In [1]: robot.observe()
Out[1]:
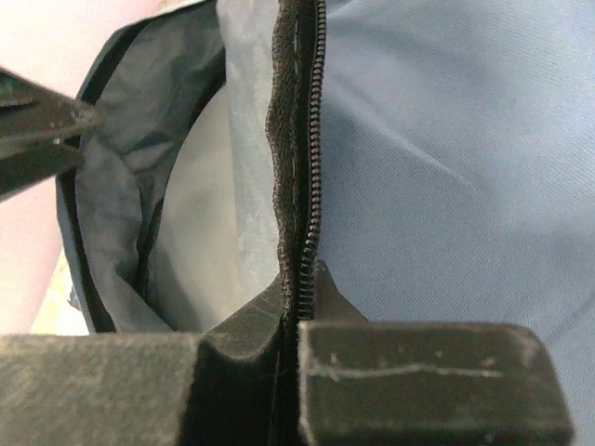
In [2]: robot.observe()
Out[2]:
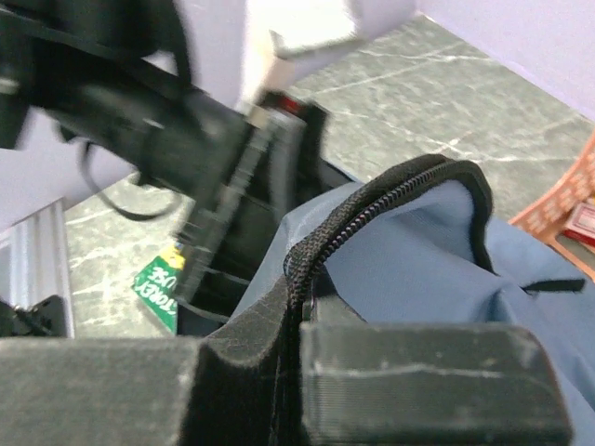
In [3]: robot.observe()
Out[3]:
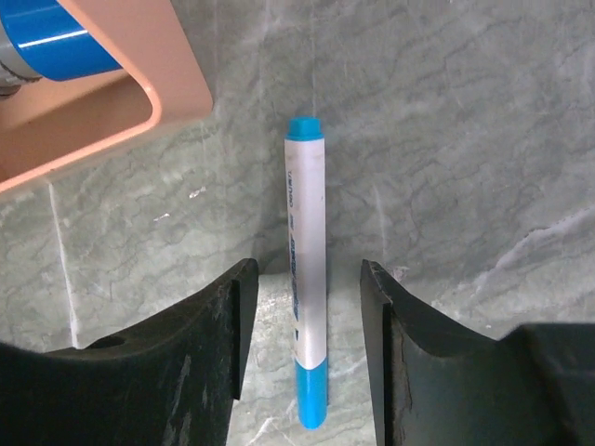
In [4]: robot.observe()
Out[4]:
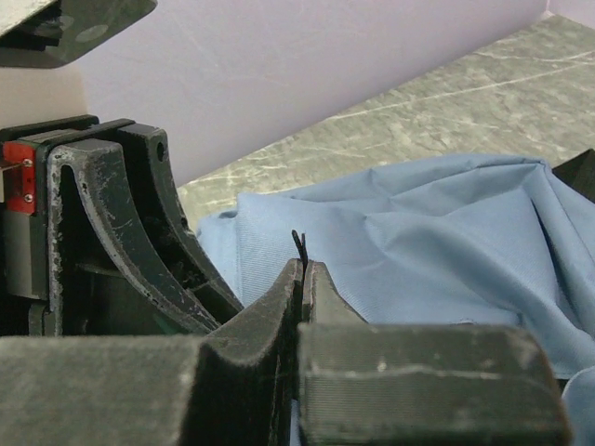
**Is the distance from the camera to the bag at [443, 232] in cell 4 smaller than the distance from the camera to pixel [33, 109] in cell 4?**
no

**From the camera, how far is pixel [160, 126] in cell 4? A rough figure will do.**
528 mm

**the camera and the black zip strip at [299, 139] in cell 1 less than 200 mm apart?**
yes

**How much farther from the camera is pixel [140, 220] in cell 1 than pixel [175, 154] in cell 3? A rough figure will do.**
213 mm

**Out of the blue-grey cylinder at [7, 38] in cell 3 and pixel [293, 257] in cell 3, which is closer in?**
the blue-grey cylinder at [7, 38] in cell 3

